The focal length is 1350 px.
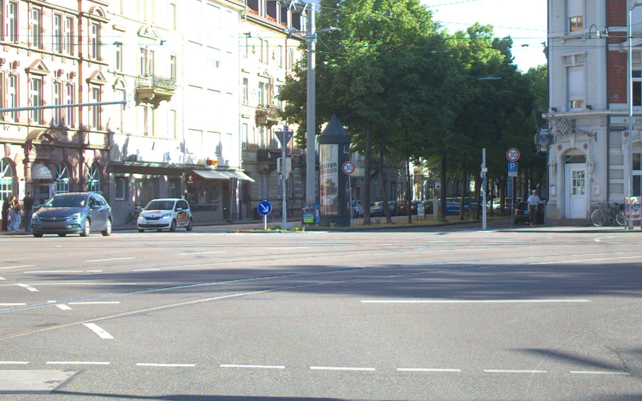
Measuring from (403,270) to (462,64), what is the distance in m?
47.3

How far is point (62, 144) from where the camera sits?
69710 millimetres

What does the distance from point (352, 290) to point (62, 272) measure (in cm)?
614

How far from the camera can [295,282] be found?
65.0 ft

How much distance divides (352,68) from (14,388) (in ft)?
192

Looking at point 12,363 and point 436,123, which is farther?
point 436,123

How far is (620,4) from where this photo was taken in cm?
5760

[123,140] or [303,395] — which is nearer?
[303,395]

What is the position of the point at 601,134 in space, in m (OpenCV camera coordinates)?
(12.02, -2.81, 57.92)

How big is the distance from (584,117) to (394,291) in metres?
42.0

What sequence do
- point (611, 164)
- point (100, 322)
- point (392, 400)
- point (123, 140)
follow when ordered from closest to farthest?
point (392, 400) → point (100, 322) → point (611, 164) → point (123, 140)

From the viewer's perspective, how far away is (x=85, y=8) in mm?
72386

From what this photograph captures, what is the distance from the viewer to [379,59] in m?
68.1

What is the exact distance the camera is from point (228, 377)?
10214 mm

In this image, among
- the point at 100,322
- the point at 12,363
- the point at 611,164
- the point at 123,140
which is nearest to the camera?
the point at 12,363

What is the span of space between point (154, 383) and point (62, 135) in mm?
60911

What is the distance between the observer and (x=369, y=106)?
6986cm

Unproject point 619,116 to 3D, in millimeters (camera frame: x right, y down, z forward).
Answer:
(12705, -3533, 57591)

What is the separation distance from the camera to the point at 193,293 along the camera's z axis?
59.4 ft

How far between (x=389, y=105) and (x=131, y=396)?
5976 cm

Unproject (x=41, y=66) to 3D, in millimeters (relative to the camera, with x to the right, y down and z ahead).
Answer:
(-14036, -6682, 67809)

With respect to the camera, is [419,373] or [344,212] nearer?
[419,373]

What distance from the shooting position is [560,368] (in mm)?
11366
